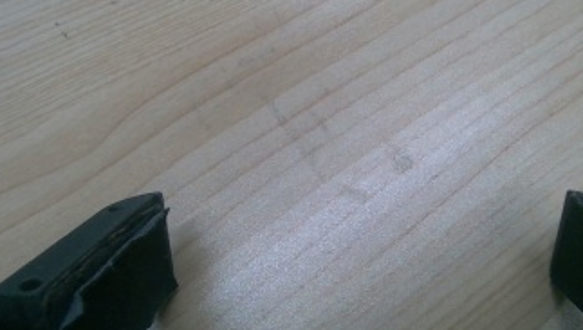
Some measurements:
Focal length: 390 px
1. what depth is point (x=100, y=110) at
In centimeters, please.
12.2 cm
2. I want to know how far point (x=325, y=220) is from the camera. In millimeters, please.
103 mm
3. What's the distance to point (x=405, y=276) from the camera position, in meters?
0.096 m
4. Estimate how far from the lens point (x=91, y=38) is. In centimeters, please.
13.4 cm
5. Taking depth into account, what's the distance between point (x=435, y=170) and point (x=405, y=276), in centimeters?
3.1 cm
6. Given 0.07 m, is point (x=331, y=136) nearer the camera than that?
no
